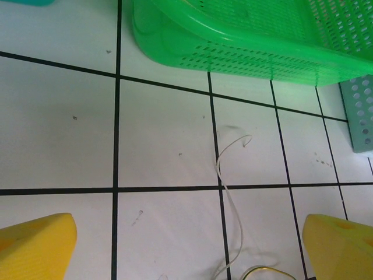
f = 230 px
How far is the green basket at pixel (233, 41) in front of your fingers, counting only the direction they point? I'd say 9.8cm.
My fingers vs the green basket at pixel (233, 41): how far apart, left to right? Estimate: 3.0cm right.
